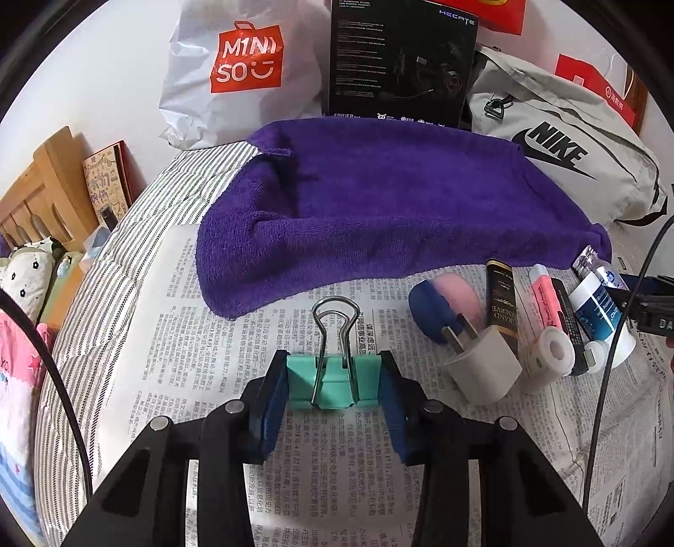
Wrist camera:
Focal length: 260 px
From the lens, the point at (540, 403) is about 0.105 m away.
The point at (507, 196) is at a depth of 0.227 m.
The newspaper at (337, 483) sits 0.089 m from the camera.
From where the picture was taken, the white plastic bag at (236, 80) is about 0.208 m away.
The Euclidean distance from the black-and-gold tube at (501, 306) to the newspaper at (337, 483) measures 0.134 m.
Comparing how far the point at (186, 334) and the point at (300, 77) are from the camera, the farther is the point at (300, 77).
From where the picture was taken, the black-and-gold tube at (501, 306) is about 0.135 m away.
